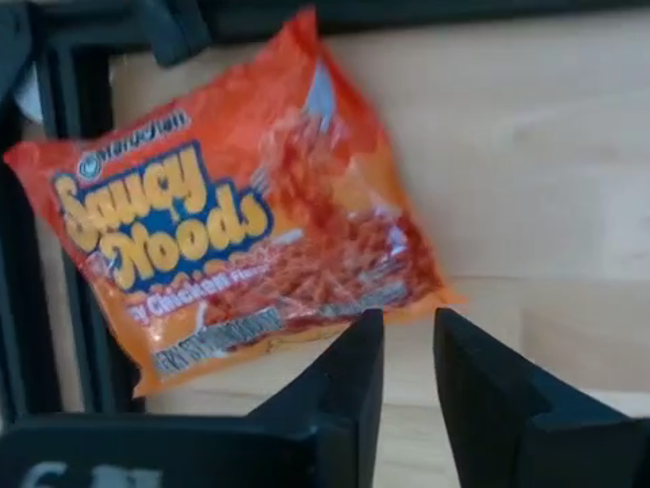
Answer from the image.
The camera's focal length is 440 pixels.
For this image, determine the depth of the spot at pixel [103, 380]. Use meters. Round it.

about 0.22 meters

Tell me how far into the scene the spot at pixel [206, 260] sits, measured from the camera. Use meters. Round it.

about 0.17 meters

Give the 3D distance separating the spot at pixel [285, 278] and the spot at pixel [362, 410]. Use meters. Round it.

about 0.11 meters

